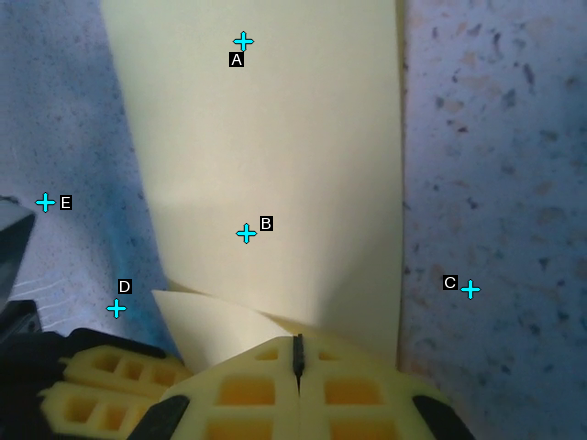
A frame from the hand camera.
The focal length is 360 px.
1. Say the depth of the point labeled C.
About 6.9 cm from the camera.
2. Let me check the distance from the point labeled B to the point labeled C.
Somewhere around 6.4 cm.
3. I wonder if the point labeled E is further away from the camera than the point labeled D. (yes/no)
yes
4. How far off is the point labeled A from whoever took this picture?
Somewhere near 9.3 cm.
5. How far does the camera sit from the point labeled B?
That's 11.0 cm.
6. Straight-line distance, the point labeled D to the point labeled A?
Around 17.2 cm, point to point.
